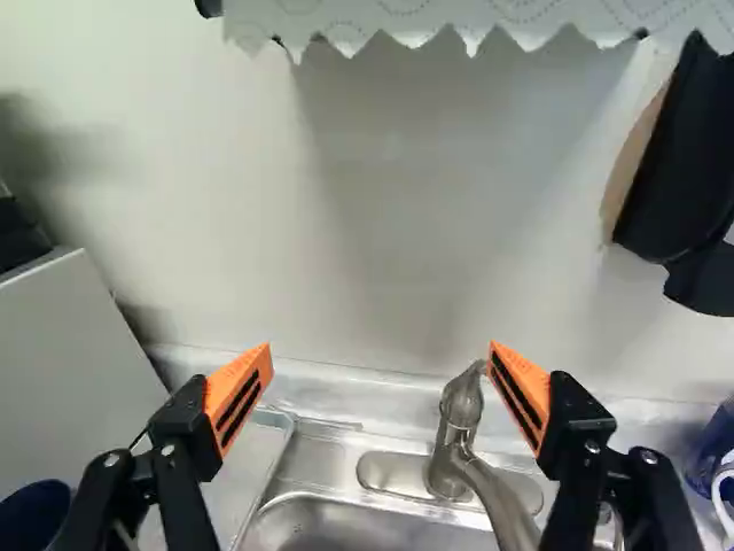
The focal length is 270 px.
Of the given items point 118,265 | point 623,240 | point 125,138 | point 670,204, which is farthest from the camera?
point 118,265

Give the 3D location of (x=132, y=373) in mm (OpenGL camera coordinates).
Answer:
(-371, -132, -411)

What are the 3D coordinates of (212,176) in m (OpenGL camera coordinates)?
(-0.202, 0.135, -0.335)

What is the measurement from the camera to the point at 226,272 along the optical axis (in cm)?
40.8

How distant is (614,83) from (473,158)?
12.8 cm

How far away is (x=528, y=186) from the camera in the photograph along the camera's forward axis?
0.287 m

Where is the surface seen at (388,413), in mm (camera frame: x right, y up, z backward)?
(18, -216, -464)

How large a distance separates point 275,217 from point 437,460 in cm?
37.9

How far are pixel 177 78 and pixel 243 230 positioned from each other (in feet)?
0.559

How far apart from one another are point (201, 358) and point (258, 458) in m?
0.201

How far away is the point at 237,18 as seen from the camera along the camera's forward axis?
0.106 m

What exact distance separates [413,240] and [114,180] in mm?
405

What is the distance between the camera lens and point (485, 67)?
0.243 m

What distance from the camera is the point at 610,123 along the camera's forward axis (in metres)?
0.248

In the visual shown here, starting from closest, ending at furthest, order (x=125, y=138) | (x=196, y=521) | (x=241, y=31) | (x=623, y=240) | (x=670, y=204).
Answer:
(x=196, y=521) → (x=241, y=31) → (x=670, y=204) → (x=623, y=240) → (x=125, y=138)

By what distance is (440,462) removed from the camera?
346 mm

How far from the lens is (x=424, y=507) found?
36.9 cm

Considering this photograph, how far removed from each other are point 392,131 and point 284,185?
13.9 centimetres

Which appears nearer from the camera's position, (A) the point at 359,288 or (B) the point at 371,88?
(B) the point at 371,88

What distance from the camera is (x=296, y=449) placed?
1.442ft

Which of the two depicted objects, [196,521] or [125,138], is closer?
[196,521]

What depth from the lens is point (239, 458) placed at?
425 mm
